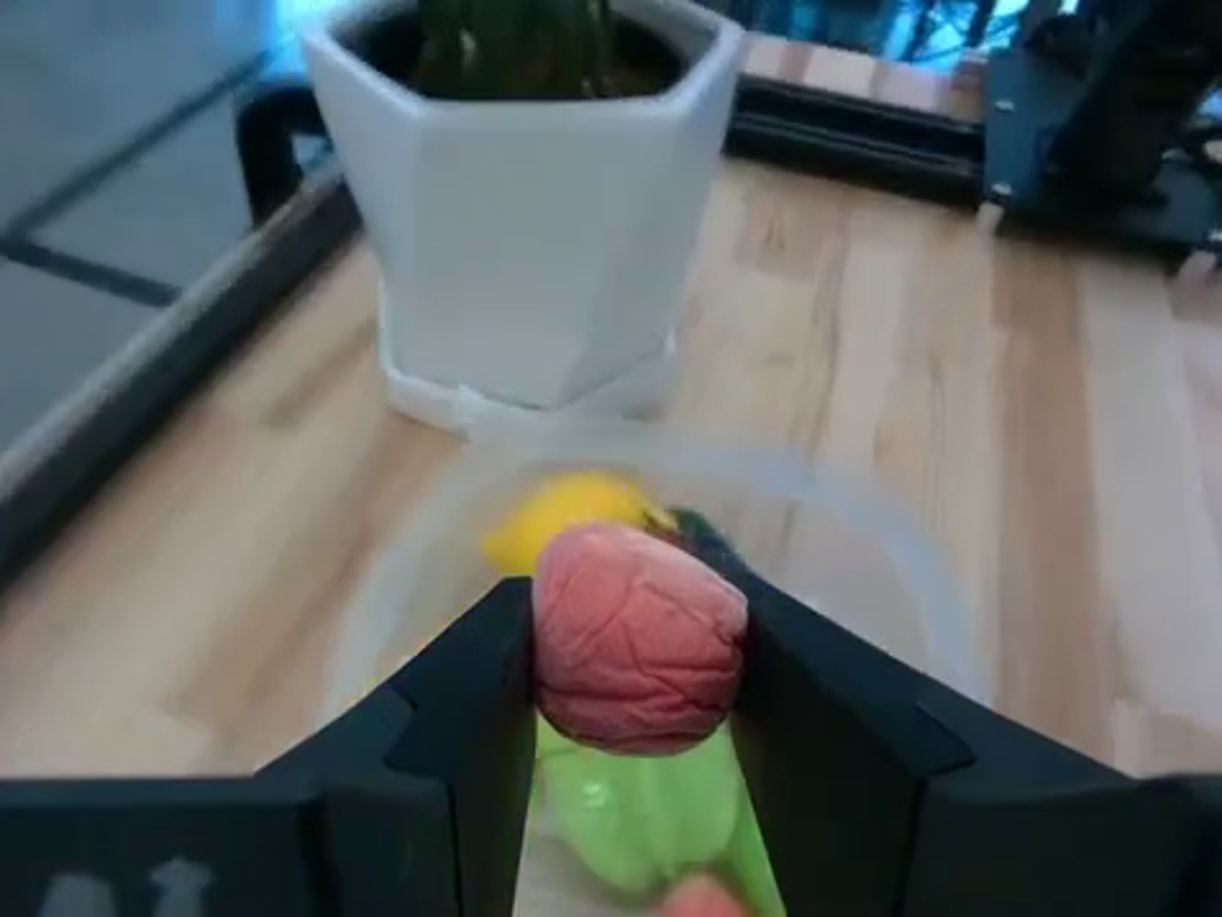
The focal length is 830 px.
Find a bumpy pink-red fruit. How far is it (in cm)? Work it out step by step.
Location: (639, 613)
Endpoints: (639, 531), (639, 754)
Apparent size = 754 - 531 = 223 px
Real size: about 2.4 cm
Distance = focal length * real size / apparent size = 830 * 2.4 / 223 = 8.9 cm
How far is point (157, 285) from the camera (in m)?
1.75
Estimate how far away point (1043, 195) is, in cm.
44.5
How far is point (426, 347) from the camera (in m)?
0.31
